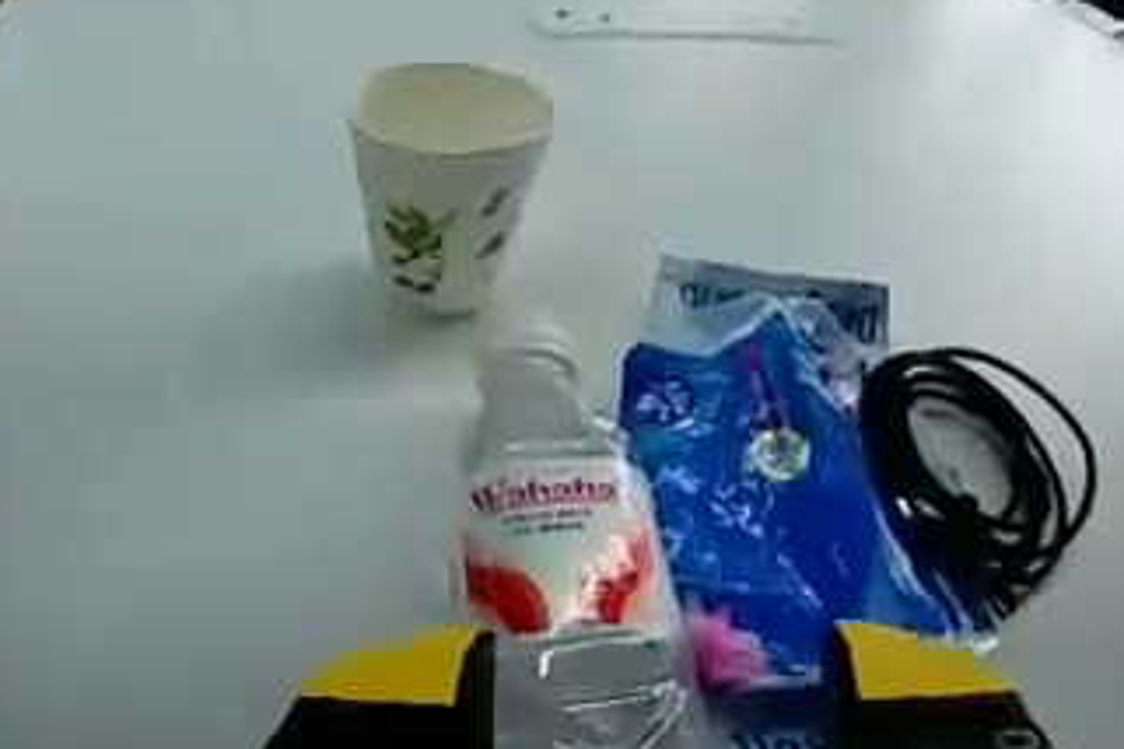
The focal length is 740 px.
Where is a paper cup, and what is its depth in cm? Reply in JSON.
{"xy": [470, 194], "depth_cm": 23.7}
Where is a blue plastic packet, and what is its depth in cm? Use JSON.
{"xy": [782, 544], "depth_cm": 21.6}
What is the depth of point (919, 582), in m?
0.196
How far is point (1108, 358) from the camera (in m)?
0.370
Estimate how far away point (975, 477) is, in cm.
28.1
